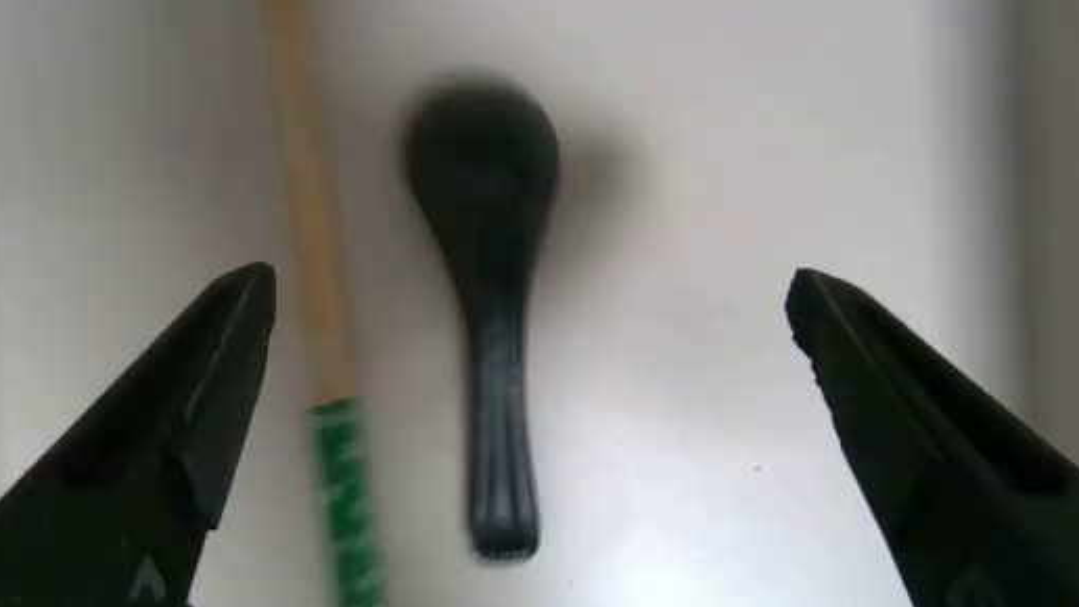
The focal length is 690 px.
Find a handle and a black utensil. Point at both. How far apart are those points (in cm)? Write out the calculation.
Handle: pixel (504, 515), depth ≈ 21.8 cm
Black utensil: pixel (481, 145), depth ≈ 21.4 cm
Gap in the image plane ≈ 11.7 cm
Depth gap = 21.8 - 21.4 = 0.4 cm
Distance = √(gap in the image plane² + depth gap²) = √(11.7² + 0.4²) = 11.7 cm
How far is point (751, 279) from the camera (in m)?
0.222
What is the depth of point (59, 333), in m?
0.217
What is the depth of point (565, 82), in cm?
22.1
